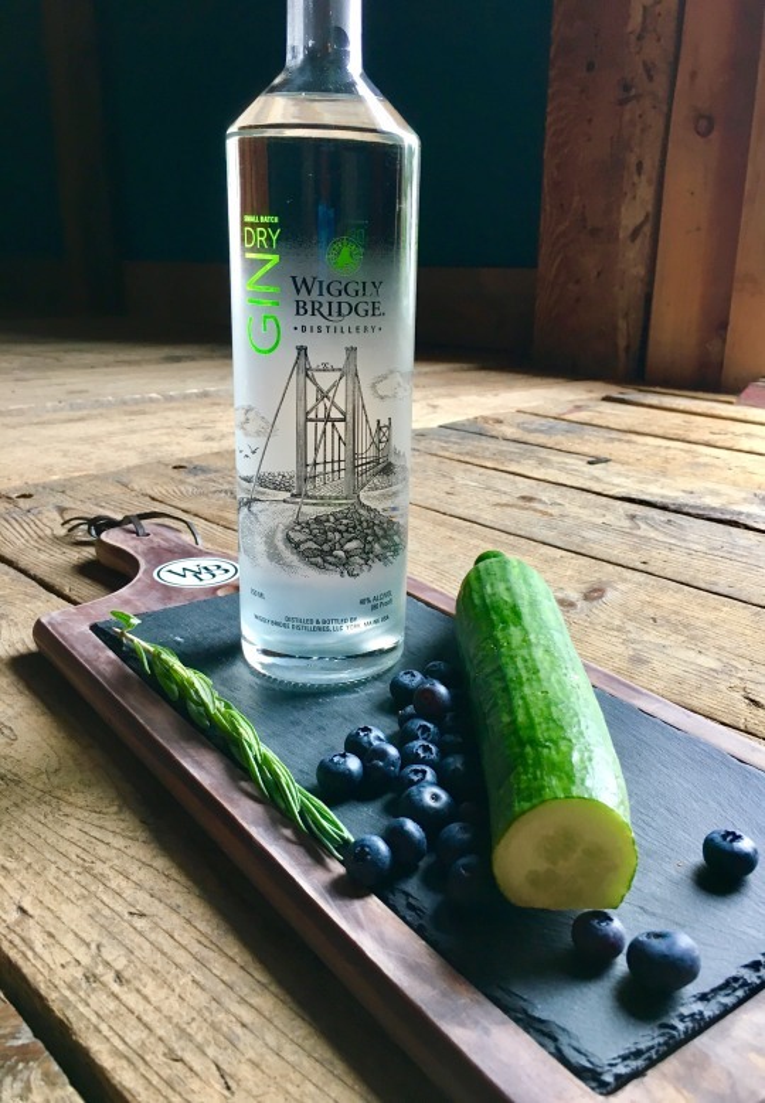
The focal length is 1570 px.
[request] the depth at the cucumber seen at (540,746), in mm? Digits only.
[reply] 436
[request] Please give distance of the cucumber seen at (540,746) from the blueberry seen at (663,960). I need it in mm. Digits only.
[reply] 67
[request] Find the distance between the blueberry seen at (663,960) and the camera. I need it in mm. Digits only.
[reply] 402
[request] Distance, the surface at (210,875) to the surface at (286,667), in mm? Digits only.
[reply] 112
